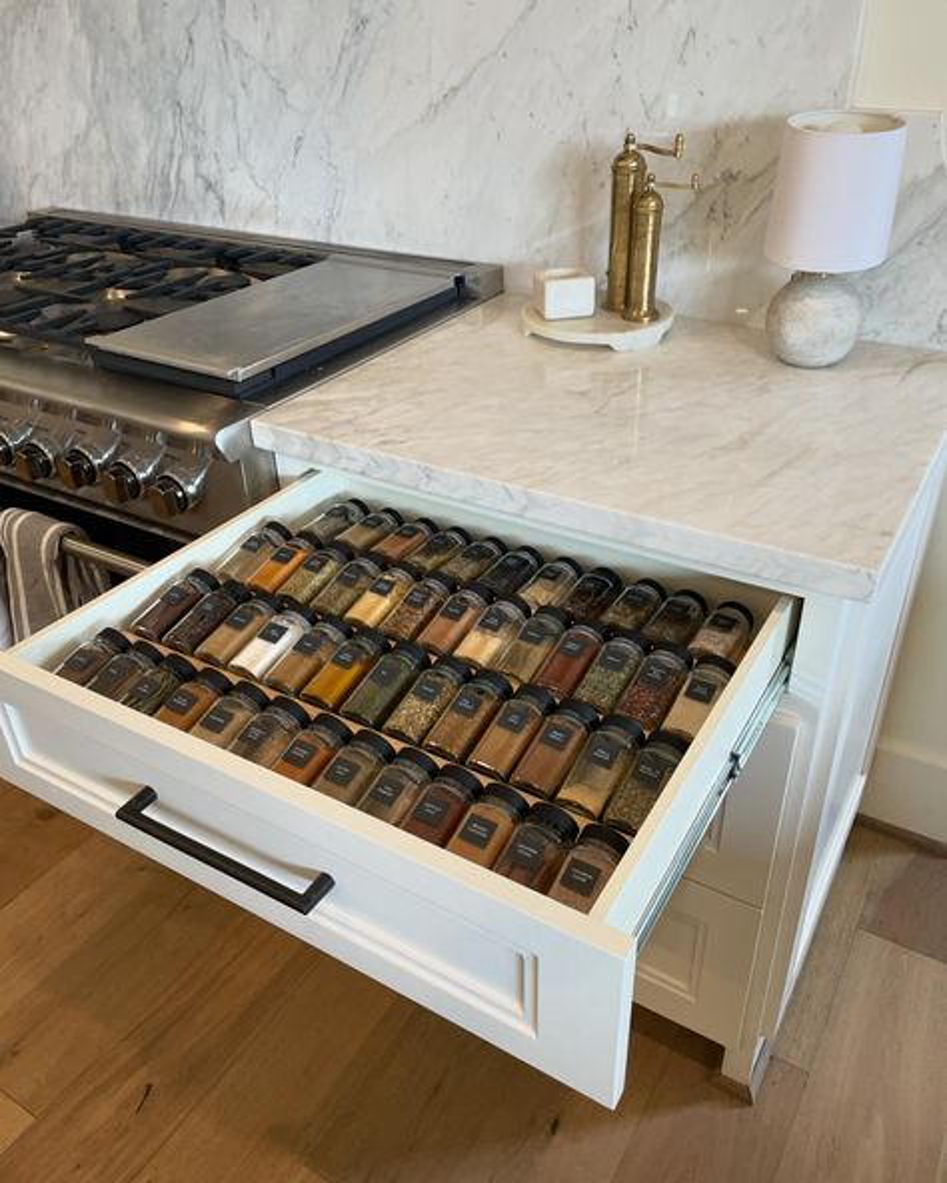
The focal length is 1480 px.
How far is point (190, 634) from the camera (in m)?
1.474
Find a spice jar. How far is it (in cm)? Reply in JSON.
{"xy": [600, 766], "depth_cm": 130.6}
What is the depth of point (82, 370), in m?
1.767
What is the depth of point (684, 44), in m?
1.746
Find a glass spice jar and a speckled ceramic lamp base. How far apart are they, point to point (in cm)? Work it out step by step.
Glass spice jar: pixel (644, 782), depth: about 128.3 cm
Speckled ceramic lamp base: pixel (814, 320), depth: about 164.8 cm
Difference in the image plane: about 51.9 cm
Depth difference = 164.8 - 128.3 = 36.5 cm
Total distance = sqrt(difference in the image plane^2 + depth difference^2) = sqrt(51.9^2 + 36.5^2) = 63.4 cm
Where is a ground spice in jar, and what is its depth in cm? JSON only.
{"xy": [588, 866], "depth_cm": 121.3}
